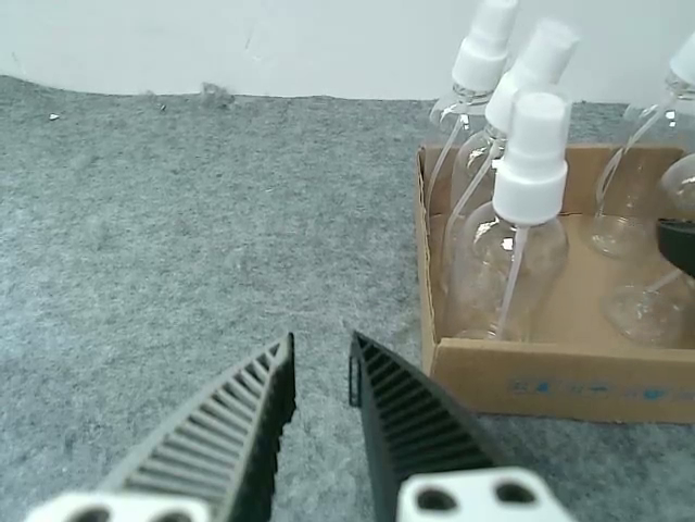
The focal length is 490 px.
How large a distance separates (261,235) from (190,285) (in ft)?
0.18

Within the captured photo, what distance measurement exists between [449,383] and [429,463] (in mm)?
140

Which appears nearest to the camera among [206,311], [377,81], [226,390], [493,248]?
[226,390]

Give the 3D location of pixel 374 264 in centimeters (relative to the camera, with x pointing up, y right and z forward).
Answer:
(0.2, 1.6, 30.6)

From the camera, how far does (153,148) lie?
0.39 meters

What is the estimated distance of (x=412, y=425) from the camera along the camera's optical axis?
0.10m

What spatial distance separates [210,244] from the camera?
1.046 ft

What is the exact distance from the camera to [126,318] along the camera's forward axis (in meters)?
0.28

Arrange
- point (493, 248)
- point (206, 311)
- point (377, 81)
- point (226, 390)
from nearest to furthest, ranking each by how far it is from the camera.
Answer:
point (226, 390) < point (493, 248) < point (206, 311) < point (377, 81)

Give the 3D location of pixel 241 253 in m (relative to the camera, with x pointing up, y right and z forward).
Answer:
(0.009, -0.067, 0.312)

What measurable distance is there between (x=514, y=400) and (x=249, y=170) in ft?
0.82

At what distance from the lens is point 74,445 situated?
0.761 feet

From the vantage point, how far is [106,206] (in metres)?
0.35

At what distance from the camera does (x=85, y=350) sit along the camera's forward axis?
0.27 m

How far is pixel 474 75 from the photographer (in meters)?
0.24

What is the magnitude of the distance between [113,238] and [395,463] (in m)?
0.29

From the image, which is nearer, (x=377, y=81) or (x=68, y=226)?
(x=68, y=226)

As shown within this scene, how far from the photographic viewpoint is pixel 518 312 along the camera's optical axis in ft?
0.76

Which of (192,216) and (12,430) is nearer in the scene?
(12,430)

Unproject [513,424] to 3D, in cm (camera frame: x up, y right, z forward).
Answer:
(-7.4, 7.8, 23.2)

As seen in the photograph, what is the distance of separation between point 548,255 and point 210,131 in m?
0.31

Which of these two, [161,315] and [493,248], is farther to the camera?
[161,315]

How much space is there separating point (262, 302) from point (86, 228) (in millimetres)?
144
